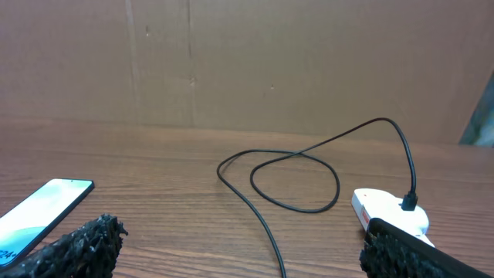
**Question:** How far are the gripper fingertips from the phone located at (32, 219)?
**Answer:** approximately 14.7in

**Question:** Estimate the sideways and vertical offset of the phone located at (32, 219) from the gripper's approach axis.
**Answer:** left by 11.1in, down by 6.4in

